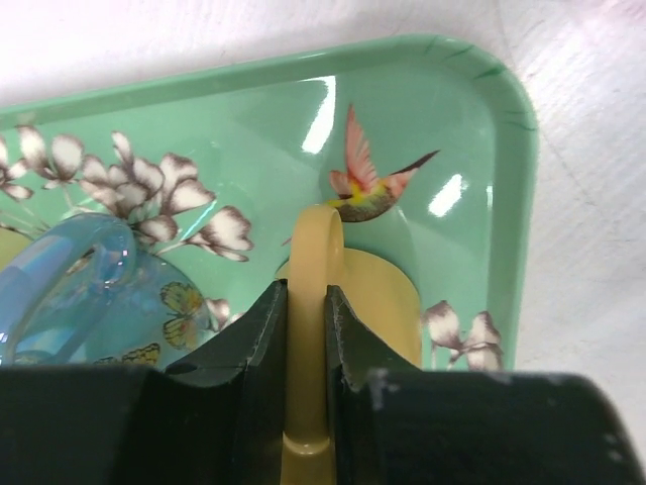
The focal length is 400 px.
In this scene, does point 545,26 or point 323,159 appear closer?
point 545,26

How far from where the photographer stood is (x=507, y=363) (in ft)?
0.699

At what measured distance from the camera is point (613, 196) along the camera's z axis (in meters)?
0.159

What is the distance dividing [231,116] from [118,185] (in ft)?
0.241

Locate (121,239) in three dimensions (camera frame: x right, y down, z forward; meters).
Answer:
(-0.093, -0.003, 0.185)

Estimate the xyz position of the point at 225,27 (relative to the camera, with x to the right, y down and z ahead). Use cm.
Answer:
(-3.6, -8.2, 14.8)

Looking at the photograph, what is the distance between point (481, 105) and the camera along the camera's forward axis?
0.474 feet

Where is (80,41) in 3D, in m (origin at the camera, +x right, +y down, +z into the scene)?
(-0.099, -0.084, 0.161)

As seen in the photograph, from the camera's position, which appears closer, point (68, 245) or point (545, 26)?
point (545, 26)

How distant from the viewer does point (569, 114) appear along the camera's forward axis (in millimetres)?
145

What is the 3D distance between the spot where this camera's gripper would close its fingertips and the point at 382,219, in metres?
0.054

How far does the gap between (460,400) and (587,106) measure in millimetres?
154

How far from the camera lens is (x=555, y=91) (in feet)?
0.464

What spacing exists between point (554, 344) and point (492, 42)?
0.157 m

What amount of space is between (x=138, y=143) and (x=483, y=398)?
0.186 m

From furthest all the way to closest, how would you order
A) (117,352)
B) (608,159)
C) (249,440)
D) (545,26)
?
(117,352) → (608,159) → (545,26) → (249,440)

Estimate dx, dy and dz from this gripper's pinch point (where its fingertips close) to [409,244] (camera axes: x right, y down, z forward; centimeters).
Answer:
(4.6, -1.9, 3.6)

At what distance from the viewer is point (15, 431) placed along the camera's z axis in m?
0.030

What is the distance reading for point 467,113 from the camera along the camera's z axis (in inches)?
5.82

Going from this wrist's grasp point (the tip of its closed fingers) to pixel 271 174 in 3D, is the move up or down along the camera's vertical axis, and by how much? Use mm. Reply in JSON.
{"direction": "up", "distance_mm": 49}

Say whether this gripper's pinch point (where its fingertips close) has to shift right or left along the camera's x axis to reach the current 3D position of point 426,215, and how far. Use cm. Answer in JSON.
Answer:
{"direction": "right", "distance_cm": 5.2}

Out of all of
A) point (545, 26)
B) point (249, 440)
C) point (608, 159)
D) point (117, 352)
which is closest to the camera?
point (249, 440)

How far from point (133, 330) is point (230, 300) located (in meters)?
0.057

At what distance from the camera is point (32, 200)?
209 mm

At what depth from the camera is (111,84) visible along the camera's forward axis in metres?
0.168

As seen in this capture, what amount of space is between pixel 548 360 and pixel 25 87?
0.294m
